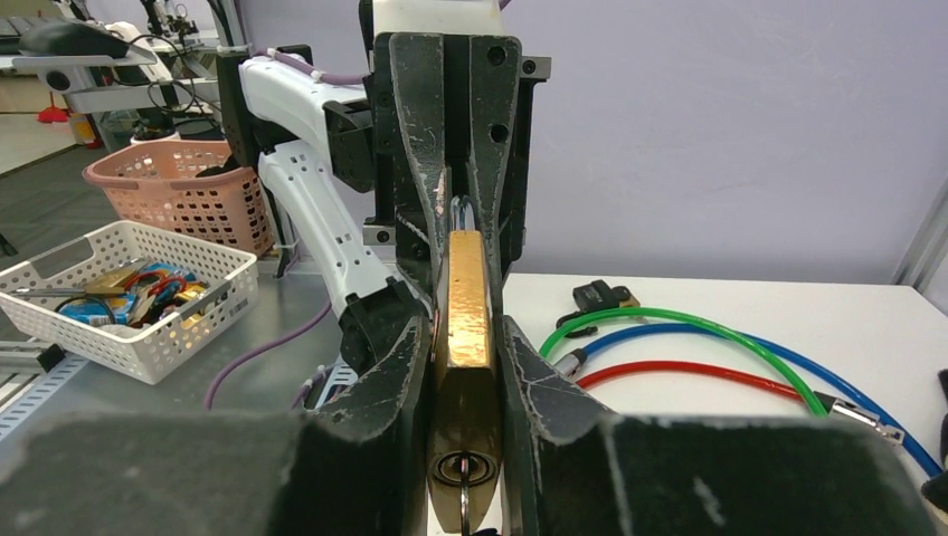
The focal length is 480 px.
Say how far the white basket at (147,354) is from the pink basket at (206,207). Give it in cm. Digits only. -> 28.7
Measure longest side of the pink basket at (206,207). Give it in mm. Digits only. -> 292
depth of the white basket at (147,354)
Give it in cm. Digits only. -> 57.2
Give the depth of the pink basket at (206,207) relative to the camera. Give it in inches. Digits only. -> 30.4
